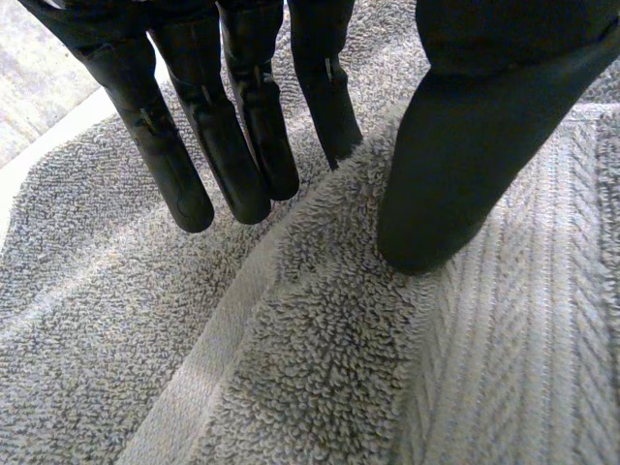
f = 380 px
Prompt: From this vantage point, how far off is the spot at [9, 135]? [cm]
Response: 48.9 cm

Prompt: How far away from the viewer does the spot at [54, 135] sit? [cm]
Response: 49.0 cm

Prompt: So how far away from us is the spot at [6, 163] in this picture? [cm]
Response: 49.0 cm

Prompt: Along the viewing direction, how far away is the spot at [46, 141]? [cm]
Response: 48.4 cm

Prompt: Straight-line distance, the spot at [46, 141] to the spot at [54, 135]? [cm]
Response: 1.4 cm

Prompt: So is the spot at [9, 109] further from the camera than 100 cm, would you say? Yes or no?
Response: no

